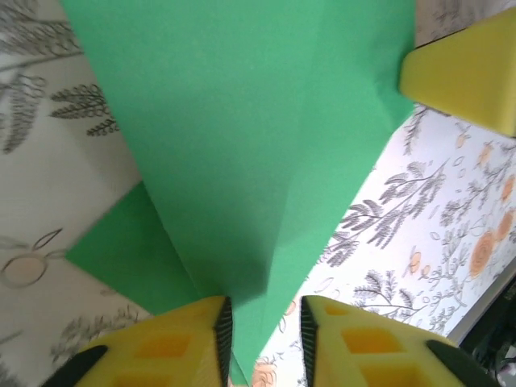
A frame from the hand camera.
Projected onto the approach axis, the distance from the fingertips to the paper at x=242, y=145 comes to 22 millimetres.
In the end effector frame, the vertical misalignment between the approach axis and the paper at x=242, y=145 is 44 millimetres up.
To be in line with the paper at x=242, y=145, the fingertips should slide 7 millimetres to the left.
